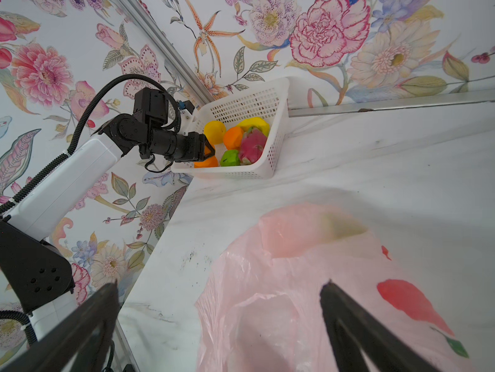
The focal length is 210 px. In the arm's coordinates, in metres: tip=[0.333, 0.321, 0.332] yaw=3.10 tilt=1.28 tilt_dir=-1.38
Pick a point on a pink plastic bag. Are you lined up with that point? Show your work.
Pink plastic bag: at (296, 290)
Spot straight below the gripper: (316, 338)
Gap right in the picture ≈ -0.009 m
Gap up in the picture ≈ 0.039 m
Picture right, in the arm's axes = (cos(yaw), sin(yaw)) = (cos(3.10), sin(3.10)) = (-0.999, 0.042)
Picture up, in the arm's axes = (-sin(yaw), cos(yaw)) = (-0.042, -0.999)
Move = gap right × picture right + gap up × picture up = -0.009 × (-0.999, 0.042) + 0.039 × (-0.042, -0.999) = (0.007, -0.039) m
Target = tip + move = (0.333, 0.321) + (0.007, -0.039) = (0.340, 0.282) m
Length of the move = √(0.007² + (-0.039)²) = 0.040 m
Lined up (within 0.02 m)? 0.040 ≥ 0.02, so no
